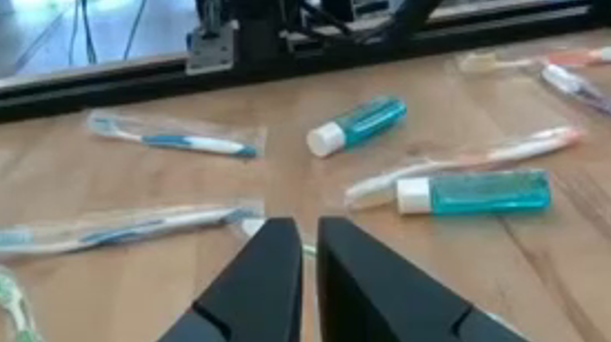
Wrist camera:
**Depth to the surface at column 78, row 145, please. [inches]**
25.6in.

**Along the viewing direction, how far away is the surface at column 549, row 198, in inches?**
17.7in.

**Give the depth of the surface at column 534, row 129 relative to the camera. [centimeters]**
55.7cm.

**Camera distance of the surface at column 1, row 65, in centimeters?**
360.1cm.

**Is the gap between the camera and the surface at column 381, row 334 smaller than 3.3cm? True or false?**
False.

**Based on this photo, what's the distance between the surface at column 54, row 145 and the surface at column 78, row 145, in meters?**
0.027m.

